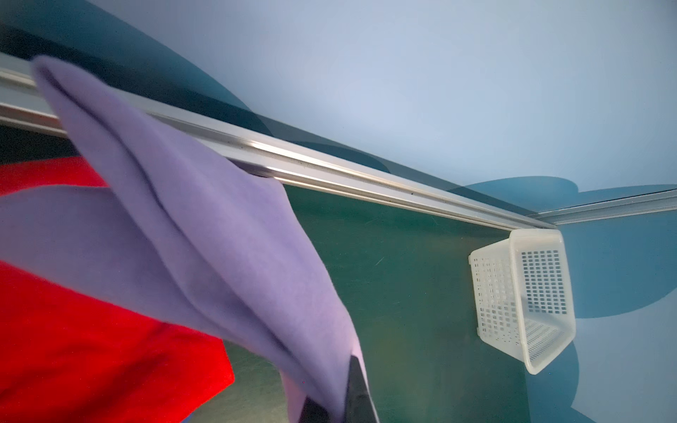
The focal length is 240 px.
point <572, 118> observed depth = 0.252m
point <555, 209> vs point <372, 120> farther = point <555, 209>
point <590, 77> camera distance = 0.200m
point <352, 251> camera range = 0.370m
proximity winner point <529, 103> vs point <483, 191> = point <529, 103>
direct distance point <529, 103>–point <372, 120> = 0.151m
